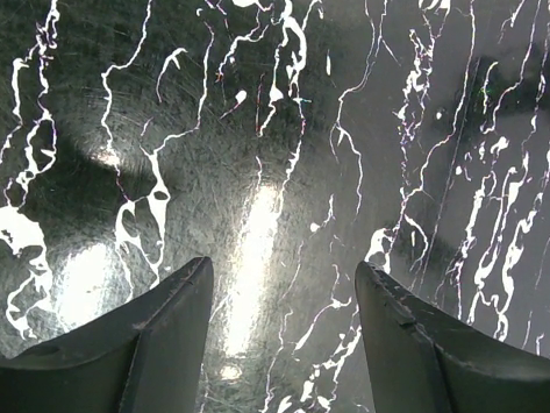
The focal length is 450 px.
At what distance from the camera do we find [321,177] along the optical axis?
273 millimetres

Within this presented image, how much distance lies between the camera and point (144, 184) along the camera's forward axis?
22.0 cm

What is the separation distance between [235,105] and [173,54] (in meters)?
0.04

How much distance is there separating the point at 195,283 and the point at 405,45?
0.23m

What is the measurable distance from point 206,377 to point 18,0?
7.98 inches

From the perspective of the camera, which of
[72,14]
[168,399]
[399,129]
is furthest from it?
[399,129]

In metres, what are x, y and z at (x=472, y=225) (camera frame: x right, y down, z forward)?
(0.160, 0.015, 0.359)

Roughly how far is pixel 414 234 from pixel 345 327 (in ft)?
0.28

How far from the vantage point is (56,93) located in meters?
0.19

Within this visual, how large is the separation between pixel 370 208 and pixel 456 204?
0.09 metres

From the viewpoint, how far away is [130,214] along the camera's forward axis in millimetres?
219

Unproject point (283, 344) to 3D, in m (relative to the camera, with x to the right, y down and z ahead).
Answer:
(0.005, 0.086, 0.280)

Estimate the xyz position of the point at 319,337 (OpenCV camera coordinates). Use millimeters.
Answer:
(29, 86, 295)

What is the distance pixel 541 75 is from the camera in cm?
37.3

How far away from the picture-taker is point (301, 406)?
298 mm

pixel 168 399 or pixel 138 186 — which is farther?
pixel 138 186

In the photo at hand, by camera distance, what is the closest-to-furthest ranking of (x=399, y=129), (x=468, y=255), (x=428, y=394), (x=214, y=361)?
(x=428, y=394) < (x=214, y=361) < (x=399, y=129) < (x=468, y=255)

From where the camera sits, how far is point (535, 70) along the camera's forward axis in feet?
1.21

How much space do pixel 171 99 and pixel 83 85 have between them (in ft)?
0.13

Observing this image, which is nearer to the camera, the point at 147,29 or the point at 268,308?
the point at 147,29

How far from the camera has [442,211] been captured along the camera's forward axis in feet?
1.11

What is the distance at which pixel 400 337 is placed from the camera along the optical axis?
0.09 meters

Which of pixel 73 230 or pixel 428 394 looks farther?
pixel 73 230
